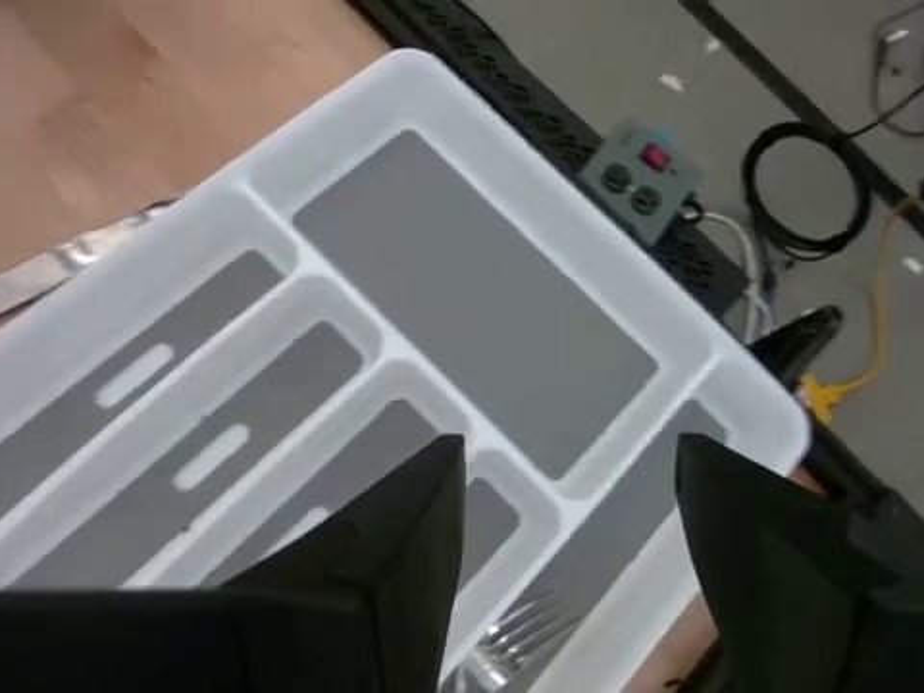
Carrying the utensil at (35, 278) to the fork at (528, 634) means a horizontal move to the right in the frame.
Considering only the image's vertical axis, the way the utensil at (35, 278) lies from the fork at (528, 634) is up.
